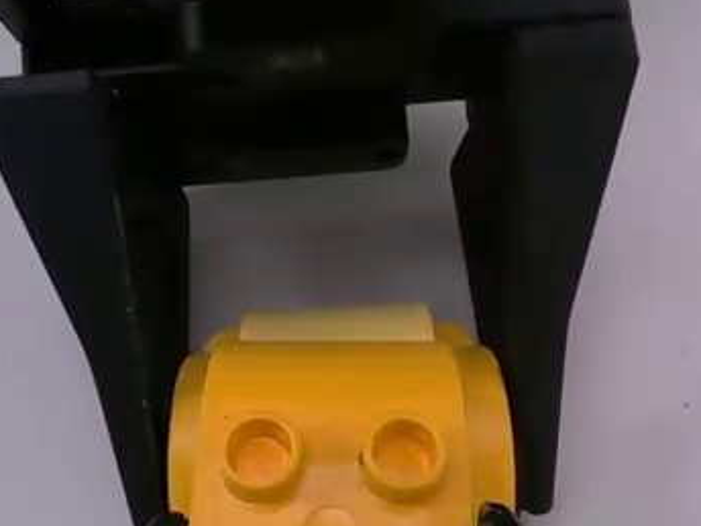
- Need to know the nearer one: the spot at pixel (296, 302) or the spot at pixel (538, 508).
= spot at pixel (538, 508)
- How far away does the spot at pixel (41, 453) sit from the point where this was shot? Use m. Leave out the unit.
= 0.158
- How much distance lies between the spot at pixel (630, 158) and the spot at pixel (41, 453), point to point? Use m. Leave out the unit.
= 0.151
